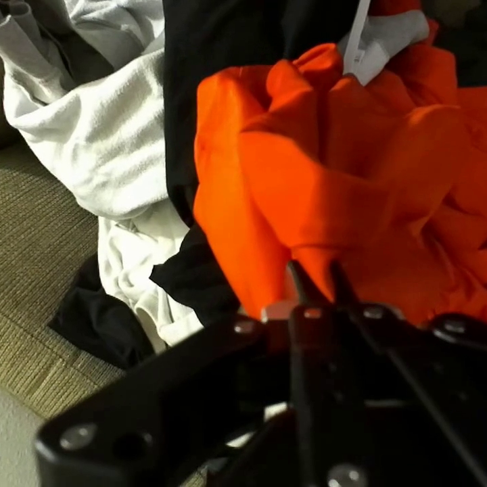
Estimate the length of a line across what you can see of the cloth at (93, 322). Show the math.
Physical size: about 7.8 cm
Edges: (67, 340), (124, 304)
Size in pixels = sqrt((124 - 67)^2 + (340 - 304)^2) = 67 px
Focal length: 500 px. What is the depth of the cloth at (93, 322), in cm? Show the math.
Distance from the camera = focal length * physical size / size in pixels = 500 * 7.8 / 67 = 58.2 cm
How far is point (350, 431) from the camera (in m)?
0.078
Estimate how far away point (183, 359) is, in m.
0.108
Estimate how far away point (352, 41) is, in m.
0.470
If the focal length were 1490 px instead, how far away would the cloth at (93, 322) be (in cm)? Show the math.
Distance from the camera = focal length * physical size / size in pixels = 1490 * 7.8 / 67 = 173.5 cm
